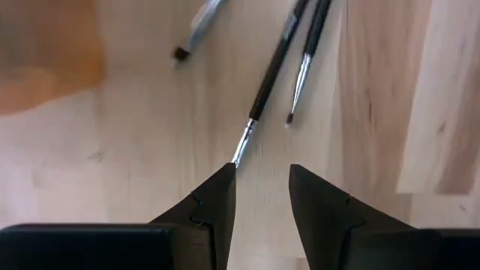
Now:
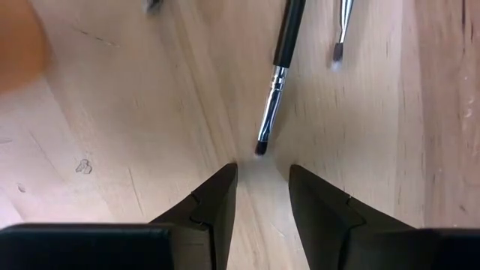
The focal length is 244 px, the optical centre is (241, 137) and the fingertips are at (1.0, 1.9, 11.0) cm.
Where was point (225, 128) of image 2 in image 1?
[207, 152]
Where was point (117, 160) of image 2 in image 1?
[122, 156]
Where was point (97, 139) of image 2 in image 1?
[113, 140]
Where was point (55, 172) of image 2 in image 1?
[73, 156]
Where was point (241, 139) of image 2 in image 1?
[216, 162]
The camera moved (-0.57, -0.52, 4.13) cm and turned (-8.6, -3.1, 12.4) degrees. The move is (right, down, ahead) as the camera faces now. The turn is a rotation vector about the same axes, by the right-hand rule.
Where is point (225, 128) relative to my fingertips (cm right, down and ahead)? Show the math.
Match in image 1: (207, 152)
Lens distortion: small
With the camera's turn undone = (207, 152) rotated by (8.6, 3.1, -12.4) degrees = (220, 121)
Shift in y = 121 - 128 = -7 px, too small to triangulate
Depth: about 9.8 cm
Right of the camera = (x - centre x) * depth / focal length = (225 - 241) * 9.8 / 244 = -0.6 cm
Down from the camera = (y - centre y) * depth / focal length = (128 - 137) * 9.8 / 244 = -0.4 cm
Offset = (right, down, depth) - fingertips = (-0.6, -0.4, 9.8) - (1.0, 1.9, 11.0) = (-1.6, -2.3, -1.2) cm
If I closed now, would that point be between the fingertips? no
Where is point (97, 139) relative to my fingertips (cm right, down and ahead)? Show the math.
Match in image 1: (113, 140)
Lens distortion: small
With the camera's turn undone = (113, 140) rotated by (8.6, 3.1, -12.4) degrees = (129, 129)
Shift in x = 129 - 97 = 32 px
Pixels from centre = 129 - 241 = -112 px
Depth = (focal length * move right - pixels from centre * move ahead) / shift = (244 * (-0.57) - (-112) * 4.13) / 32 = (-139.08 - (-462.56)) / 32 = 323.48 / 32 = 10.1 cm
Right of the camera = (x - centre x) * depth / focal length = (97 - 241) * 10.1 / 244 = -6.0 cm
Down from the camera = (y - centre y) * depth / focal length = (139 - 137) * 10.1 / 244 = 0.1 cm
Offset = (right, down, depth) - fingertips = (-6.0, 0.1, 10.1) - (1.0, 1.9, 11.0) = (-7.0, -1.8, -0.9) cm
If I closed now, would that point be between the fingertips? no
